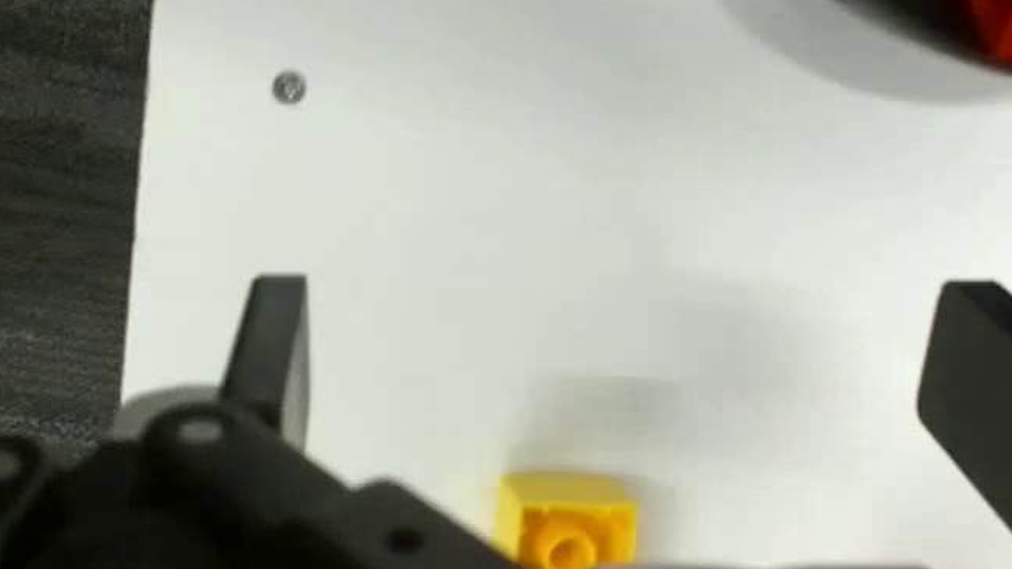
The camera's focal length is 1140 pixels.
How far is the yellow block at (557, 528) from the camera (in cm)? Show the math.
True size ~ 3.6 cm
Edges: (495, 528), (638, 528)
Size in the image = 638 - 495 = 143 px
Depth = focal length * true size / size in the image = 1140 * 3.6 / 143 = 28.7 cm
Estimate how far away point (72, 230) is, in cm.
105.2
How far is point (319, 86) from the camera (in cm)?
27.4
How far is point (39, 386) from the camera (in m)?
1.075
